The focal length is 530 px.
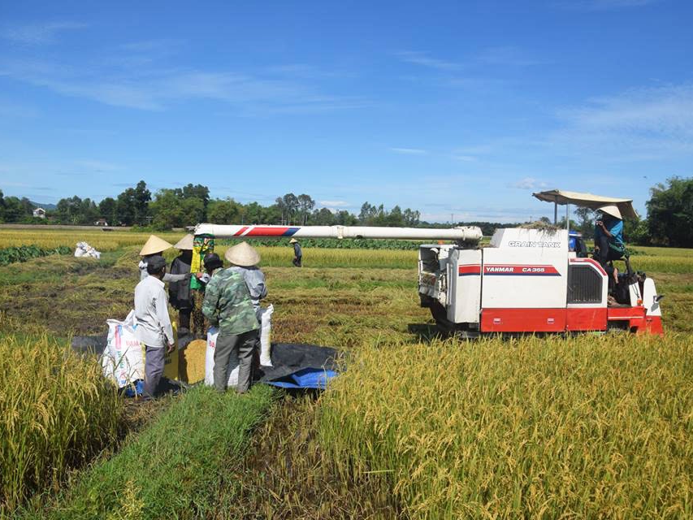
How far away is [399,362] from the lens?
521 cm

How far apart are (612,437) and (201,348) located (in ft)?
16.4

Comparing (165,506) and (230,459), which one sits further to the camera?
(230,459)

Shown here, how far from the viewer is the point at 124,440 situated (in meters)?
4.65

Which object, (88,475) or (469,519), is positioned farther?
(88,475)

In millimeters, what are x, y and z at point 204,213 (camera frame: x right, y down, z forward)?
(-16653, -5461, 62232)

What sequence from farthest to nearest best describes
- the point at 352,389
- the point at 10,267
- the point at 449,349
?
the point at 10,267 > the point at 449,349 > the point at 352,389

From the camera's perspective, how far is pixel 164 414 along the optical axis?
4.94 meters

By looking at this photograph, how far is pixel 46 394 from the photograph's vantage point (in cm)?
396

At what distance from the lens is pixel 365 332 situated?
33.3 feet

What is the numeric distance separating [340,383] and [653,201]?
241 feet

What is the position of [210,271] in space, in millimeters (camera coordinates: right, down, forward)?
(-1760, 154, 6892)

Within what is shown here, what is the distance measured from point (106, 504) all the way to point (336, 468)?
5.57ft

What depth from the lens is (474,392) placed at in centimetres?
458

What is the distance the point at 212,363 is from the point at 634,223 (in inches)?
2674

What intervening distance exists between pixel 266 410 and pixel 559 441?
2.95 metres

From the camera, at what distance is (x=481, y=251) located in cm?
694

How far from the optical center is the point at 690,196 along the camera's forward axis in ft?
201

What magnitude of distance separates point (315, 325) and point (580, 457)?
25.4 feet

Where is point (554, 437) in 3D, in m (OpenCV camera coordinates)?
(1.35, 1.16, 3.46)

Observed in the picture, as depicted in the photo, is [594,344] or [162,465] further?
[594,344]

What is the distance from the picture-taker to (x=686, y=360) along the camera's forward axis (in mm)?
5856

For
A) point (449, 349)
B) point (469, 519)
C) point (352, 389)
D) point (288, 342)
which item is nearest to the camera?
point (469, 519)
